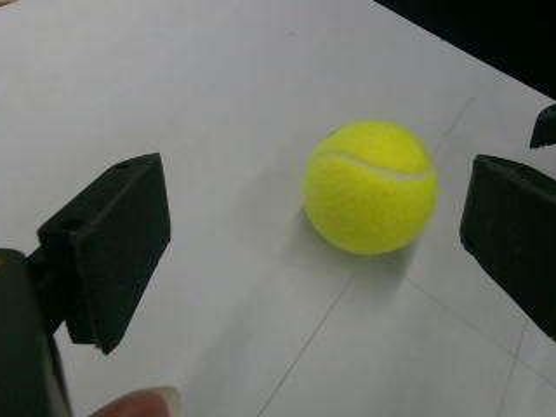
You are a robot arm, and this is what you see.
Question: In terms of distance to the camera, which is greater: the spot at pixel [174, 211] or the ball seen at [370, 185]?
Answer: spot at pixel [174, 211]

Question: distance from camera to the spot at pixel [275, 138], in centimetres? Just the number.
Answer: 24.5

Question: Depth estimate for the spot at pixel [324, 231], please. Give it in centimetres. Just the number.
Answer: 18.2

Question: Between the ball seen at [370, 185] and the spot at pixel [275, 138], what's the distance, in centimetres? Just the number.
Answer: 10.1

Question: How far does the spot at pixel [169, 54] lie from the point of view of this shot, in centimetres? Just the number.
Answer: 27.1

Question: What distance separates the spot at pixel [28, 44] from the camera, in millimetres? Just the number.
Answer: 252

